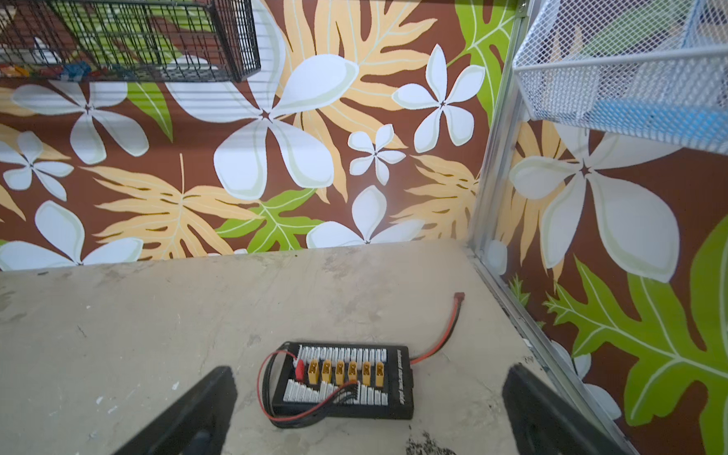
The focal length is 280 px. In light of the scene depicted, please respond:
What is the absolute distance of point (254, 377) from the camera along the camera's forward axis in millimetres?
310

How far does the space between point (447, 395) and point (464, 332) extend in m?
0.086

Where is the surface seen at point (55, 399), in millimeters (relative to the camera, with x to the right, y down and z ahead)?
(-320, 166, 292)

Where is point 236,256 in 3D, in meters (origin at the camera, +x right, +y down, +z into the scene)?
(-0.222, 0.047, 0.489)

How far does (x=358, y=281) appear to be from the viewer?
438mm

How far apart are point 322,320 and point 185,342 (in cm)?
16.8

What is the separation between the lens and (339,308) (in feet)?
1.288

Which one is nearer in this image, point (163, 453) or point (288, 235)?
point (163, 453)

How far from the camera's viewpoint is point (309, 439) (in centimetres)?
26.2

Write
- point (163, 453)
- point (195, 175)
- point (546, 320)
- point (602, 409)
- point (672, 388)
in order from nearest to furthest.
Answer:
point (163, 453) < point (672, 388) < point (602, 409) < point (546, 320) < point (195, 175)

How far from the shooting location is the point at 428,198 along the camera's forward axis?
517 mm

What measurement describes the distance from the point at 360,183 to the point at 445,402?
323mm

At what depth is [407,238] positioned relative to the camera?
55.1 cm

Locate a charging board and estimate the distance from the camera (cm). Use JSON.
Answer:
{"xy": [346, 377], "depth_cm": 29.4}

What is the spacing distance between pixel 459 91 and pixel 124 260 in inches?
24.77

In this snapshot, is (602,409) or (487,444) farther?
(602,409)

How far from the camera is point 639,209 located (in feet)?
0.904

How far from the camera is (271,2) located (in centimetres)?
34.5
